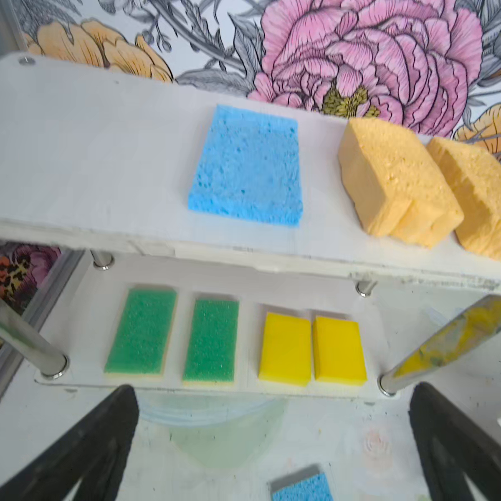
### The gripper is over the green sponge at pixel (142, 332) and must go to the blue sponge at pixel (245, 185). Which way across the image should it move, right or left?
right

### Would a line sliding down from the top of the photo reach the green sponge at pixel (142, 332) before the blue sponge at pixel (245, 185)?
no

### Would cropping away the right half of this picture keep the green sponge at pixel (142, 332) in view?
yes

### Suppose you list the objects from nearest to farthest relative to the camera. Is the green sponge at pixel (142, 332) listed later than the blue sponge at pixel (245, 185)?
yes

